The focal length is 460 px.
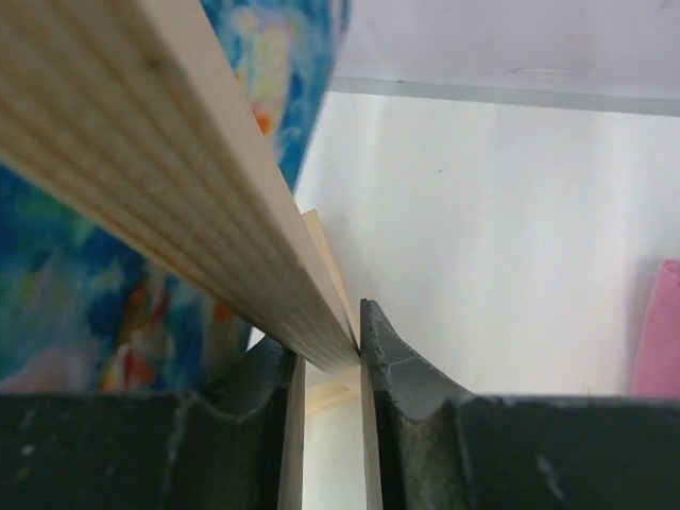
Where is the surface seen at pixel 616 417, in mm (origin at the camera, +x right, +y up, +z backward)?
(20, -12, -33)

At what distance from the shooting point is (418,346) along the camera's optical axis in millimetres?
333

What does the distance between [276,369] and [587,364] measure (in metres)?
0.292

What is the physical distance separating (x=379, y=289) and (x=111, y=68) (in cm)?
31.8

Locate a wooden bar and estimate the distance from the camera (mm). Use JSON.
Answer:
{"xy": [157, 159], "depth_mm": 51}

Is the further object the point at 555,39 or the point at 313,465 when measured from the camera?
the point at 555,39

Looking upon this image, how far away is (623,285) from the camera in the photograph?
0.327m

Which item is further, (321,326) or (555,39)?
(555,39)

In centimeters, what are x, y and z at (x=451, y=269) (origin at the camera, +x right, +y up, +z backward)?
(8.5, -1.1, -35.0)

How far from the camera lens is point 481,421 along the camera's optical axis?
0.108 feet

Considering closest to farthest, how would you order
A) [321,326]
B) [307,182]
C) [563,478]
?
[563,478], [321,326], [307,182]

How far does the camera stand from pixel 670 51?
34.1 centimetres

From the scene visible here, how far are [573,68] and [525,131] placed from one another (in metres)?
0.060

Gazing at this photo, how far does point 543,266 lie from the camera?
13.41 inches

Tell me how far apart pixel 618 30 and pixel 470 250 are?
0.631 ft

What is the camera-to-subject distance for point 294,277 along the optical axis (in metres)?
0.082

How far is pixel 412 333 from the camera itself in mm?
337

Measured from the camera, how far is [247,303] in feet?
0.281
